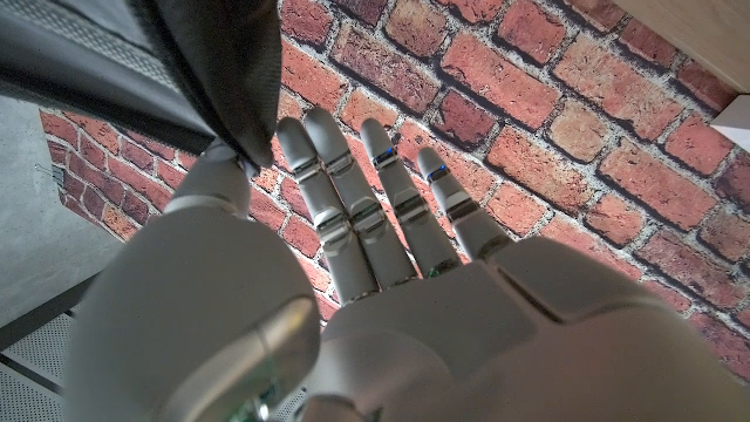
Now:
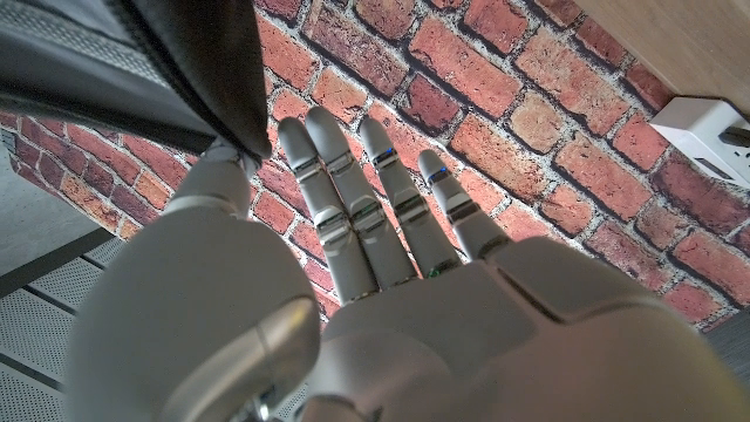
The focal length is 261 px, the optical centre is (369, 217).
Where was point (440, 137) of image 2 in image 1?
[475, 152]
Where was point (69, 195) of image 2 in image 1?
[110, 224]
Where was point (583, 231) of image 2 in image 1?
[632, 241]
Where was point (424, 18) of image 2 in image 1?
[456, 33]
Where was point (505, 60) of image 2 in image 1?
[542, 70]
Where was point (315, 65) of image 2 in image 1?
[344, 87]
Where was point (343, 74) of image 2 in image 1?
[373, 94]
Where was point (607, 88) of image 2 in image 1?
[656, 91]
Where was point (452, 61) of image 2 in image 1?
[487, 74]
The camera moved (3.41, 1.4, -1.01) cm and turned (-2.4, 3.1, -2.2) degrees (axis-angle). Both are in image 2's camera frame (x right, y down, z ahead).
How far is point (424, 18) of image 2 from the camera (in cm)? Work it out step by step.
Same point in image 1: (456, 33)
Lens distortion: small, but non-square pixels can throw off triangulation
Depth ≈ 39.4 cm
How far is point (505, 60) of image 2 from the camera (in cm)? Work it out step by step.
Same point in image 1: (542, 70)
Lens distortion: small, but non-square pixels can throw off triangulation
Depth ≈ 39.9 cm
